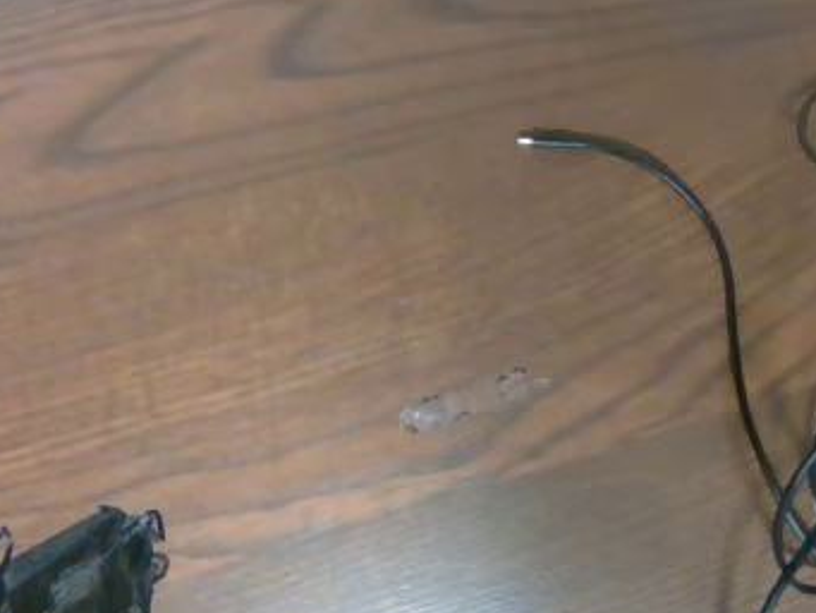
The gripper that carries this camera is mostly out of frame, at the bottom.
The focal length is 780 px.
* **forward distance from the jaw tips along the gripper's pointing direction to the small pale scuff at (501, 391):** 11.4 inches
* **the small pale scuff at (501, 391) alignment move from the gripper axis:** left by 0.2 inches and down by 5.7 inches
